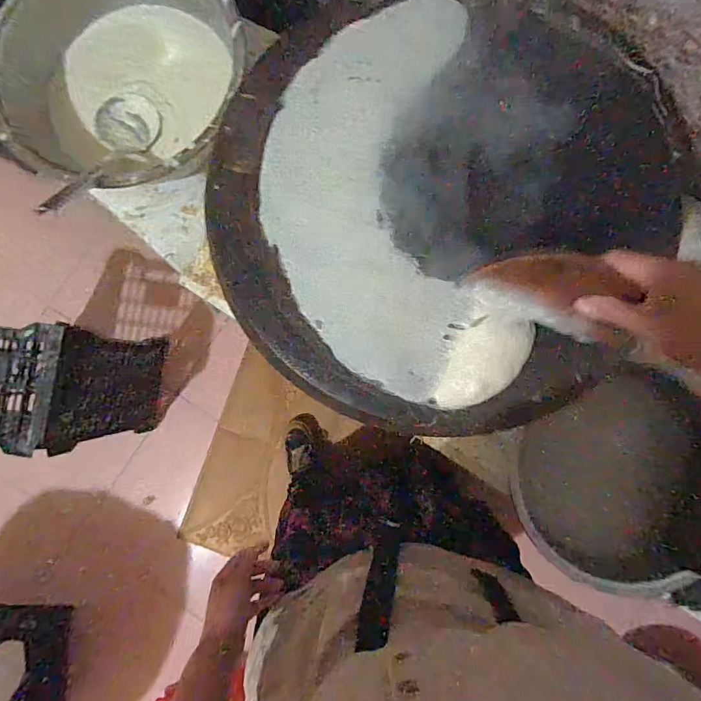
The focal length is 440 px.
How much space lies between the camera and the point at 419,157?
498 millimetres

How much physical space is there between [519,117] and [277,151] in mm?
278

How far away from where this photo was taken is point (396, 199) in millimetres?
493

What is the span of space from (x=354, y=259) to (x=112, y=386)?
98.3 cm

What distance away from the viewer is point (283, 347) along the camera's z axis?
0.509 m

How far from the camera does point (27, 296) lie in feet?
4.065

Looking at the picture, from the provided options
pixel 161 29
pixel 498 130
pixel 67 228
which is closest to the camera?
pixel 498 130

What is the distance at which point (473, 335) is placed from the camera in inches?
18.65

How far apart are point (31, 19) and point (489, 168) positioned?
81.9 centimetres

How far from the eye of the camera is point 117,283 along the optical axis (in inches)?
55.08

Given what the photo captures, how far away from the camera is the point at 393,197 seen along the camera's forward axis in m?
0.494

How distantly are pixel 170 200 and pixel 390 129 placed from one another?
0.499m

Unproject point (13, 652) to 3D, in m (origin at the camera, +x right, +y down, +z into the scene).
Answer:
(-0.705, 0.633, 0.985)

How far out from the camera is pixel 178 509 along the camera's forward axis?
53.64 inches

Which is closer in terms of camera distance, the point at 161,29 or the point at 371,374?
the point at 371,374

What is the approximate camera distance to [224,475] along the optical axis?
4.617ft

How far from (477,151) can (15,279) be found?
1.251m

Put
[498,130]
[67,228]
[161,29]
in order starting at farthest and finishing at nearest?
1. [67,228]
2. [161,29]
3. [498,130]

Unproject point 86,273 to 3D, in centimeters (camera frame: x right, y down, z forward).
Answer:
(-79.4, -23.6, 136.2)

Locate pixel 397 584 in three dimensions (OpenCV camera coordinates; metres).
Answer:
(0.054, 0.260, 0.499)

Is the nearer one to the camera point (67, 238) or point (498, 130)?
point (498, 130)

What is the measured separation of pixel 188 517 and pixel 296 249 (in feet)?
3.746

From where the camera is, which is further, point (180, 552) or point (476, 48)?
point (180, 552)
